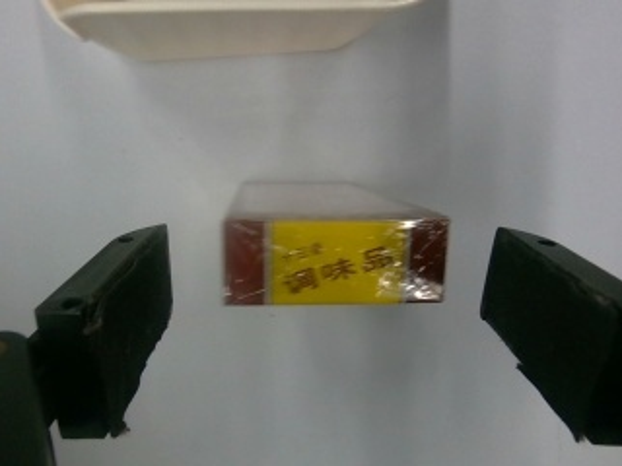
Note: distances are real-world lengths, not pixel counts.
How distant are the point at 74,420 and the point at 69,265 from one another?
0.583 ft

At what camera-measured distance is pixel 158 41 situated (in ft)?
0.534

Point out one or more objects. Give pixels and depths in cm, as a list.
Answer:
- box (337, 249): 10.9 cm

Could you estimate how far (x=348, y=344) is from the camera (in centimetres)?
24.7

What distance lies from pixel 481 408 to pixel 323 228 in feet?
0.715

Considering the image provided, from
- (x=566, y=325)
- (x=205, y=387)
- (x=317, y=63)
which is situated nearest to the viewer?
(x=566, y=325)

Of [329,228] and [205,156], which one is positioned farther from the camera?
[205,156]

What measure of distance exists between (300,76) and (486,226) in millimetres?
133

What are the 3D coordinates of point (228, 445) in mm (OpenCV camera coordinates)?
(-49, 127, 248)

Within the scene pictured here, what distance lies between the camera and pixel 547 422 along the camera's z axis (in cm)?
27.4

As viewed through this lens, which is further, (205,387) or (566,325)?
(205,387)

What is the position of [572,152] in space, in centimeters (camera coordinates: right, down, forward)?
(14.6, -4.5, 24.5)

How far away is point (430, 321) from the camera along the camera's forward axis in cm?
25.2

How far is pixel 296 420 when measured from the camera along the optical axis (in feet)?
0.824

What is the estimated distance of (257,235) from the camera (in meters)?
0.106

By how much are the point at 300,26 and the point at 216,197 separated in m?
0.102

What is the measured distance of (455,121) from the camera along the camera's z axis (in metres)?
0.233

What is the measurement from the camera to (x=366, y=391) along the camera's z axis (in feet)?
0.832
